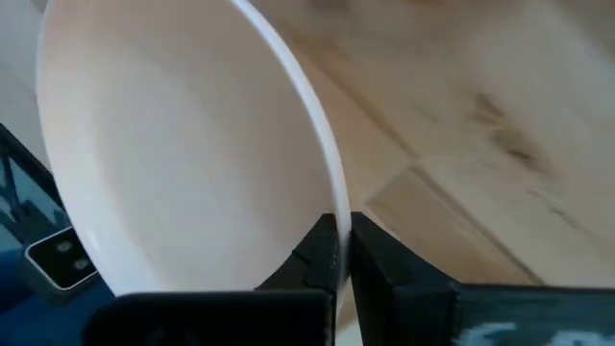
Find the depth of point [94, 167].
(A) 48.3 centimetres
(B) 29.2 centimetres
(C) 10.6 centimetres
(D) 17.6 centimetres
(D) 17.6 centimetres

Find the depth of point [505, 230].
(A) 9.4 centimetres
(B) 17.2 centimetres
(B) 17.2 centimetres

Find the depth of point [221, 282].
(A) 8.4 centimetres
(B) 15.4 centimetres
(B) 15.4 centimetres

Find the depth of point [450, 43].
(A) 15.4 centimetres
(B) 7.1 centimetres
(A) 15.4 centimetres

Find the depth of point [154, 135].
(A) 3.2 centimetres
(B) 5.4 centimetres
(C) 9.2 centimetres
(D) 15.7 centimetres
(D) 15.7 centimetres

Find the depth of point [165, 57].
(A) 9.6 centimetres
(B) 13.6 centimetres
(B) 13.6 centimetres

